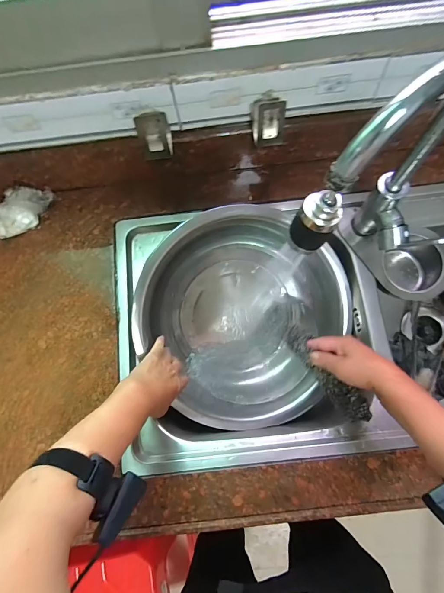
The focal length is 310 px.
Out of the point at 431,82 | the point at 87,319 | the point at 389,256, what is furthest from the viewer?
the point at 389,256

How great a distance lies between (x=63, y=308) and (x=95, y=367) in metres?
0.119

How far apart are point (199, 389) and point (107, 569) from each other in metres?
0.467

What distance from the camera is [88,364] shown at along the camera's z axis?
503 millimetres

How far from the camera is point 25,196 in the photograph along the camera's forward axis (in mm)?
568

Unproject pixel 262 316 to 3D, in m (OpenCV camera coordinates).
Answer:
(0.085, 0.046, 0.638)

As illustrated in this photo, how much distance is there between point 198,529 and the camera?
0.413 m

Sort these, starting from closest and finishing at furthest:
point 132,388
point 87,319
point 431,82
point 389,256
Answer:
point 431,82
point 132,388
point 87,319
point 389,256

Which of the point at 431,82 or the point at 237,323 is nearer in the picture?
the point at 431,82

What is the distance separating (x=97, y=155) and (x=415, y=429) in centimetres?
60.3

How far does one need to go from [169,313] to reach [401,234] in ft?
1.332

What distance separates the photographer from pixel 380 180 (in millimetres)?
466

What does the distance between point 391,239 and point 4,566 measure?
576mm

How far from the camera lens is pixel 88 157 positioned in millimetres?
549

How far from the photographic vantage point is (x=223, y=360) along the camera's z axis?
2.049ft

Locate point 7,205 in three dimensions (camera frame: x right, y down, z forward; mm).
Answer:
(-361, -146, 562)

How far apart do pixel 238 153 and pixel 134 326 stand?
1.115 ft

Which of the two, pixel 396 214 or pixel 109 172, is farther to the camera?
pixel 109 172

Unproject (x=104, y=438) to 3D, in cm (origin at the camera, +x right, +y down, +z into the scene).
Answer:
(-12.6, 15.6, 32.7)

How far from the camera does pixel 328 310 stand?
0.588 meters

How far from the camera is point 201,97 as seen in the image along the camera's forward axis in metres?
0.486

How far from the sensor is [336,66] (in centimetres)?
46.1

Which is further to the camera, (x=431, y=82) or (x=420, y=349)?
(x=420, y=349)
